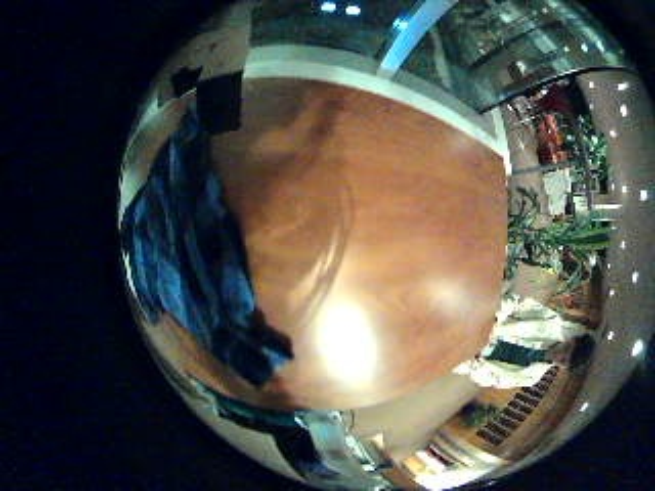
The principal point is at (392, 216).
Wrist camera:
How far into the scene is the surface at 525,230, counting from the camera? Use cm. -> Maybe 58.7 cm.
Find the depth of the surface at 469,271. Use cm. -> 29.5 cm from the camera.
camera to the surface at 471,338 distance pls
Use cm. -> It's 31.1 cm away.
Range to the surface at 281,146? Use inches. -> The surface at 281,146 sits about 6.1 in away.
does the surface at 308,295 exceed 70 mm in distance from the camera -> yes
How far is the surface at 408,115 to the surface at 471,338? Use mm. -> Looks like 541 mm.
